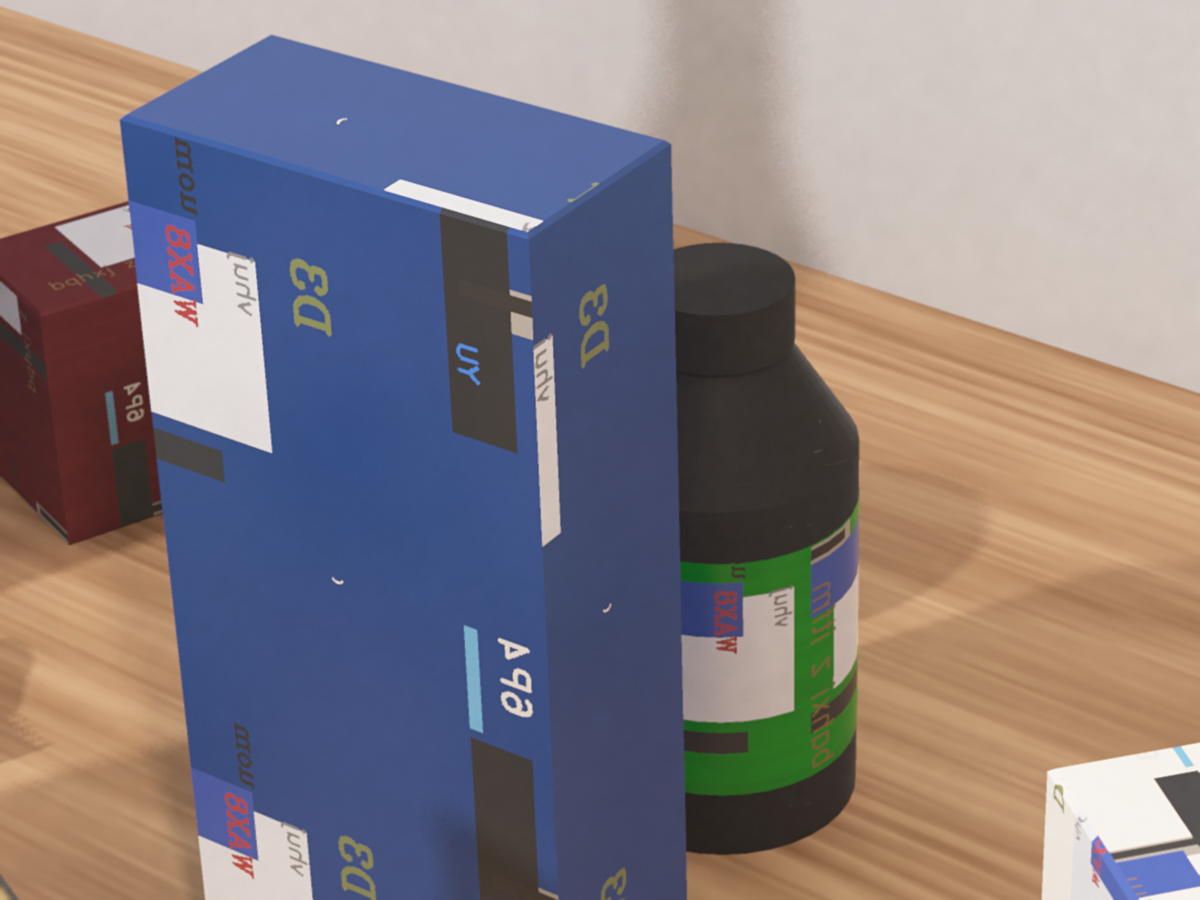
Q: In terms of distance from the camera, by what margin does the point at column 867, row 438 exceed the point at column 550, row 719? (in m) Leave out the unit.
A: 0.265
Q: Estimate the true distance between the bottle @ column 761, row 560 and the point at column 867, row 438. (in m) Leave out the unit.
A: 0.181
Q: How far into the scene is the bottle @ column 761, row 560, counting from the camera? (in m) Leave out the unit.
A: 0.667
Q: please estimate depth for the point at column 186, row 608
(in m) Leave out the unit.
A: 0.621
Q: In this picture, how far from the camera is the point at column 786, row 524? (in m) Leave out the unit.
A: 0.665
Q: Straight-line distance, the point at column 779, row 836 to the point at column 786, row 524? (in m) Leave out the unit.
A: 0.074
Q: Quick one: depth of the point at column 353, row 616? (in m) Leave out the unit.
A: 0.595
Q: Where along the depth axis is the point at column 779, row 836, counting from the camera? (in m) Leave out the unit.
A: 0.702
